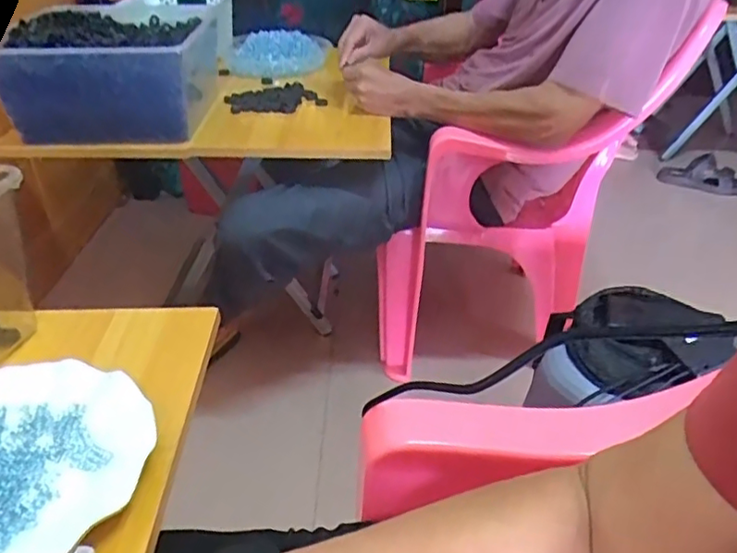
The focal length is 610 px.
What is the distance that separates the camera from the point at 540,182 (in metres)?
1.061

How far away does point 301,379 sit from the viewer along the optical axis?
49.30 inches

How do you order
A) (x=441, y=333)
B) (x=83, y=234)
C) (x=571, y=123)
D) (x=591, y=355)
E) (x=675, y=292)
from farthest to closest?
(x=675, y=292)
(x=83, y=234)
(x=441, y=333)
(x=571, y=123)
(x=591, y=355)

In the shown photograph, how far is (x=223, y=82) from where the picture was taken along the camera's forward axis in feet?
3.620

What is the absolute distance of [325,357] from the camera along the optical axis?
4.448 feet

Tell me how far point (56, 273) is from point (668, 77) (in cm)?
160.8

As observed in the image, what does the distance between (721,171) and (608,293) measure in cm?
149.3

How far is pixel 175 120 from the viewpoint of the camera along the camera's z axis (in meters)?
0.889

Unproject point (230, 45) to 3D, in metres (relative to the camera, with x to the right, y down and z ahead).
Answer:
(-0.306, -0.512, 1.353)

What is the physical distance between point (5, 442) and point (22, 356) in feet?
0.528

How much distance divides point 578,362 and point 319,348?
0.659 meters

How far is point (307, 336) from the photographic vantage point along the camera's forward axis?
1333 millimetres

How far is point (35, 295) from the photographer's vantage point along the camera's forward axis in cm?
170.0

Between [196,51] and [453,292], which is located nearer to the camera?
[196,51]

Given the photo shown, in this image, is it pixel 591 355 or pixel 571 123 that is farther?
pixel 571 123

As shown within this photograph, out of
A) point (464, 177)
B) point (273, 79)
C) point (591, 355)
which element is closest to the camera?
point (591, 355)

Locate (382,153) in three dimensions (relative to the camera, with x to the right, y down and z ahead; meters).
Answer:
(0.020, -0.180, 0.897)

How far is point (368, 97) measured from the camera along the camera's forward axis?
3.265ft

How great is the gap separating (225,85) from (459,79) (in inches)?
16.48

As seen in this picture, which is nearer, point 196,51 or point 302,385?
point 196,51

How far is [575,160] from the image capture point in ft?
3.256

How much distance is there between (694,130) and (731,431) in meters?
2.469

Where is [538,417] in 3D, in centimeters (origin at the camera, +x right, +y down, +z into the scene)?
(13.3, 11.0, 47.6)
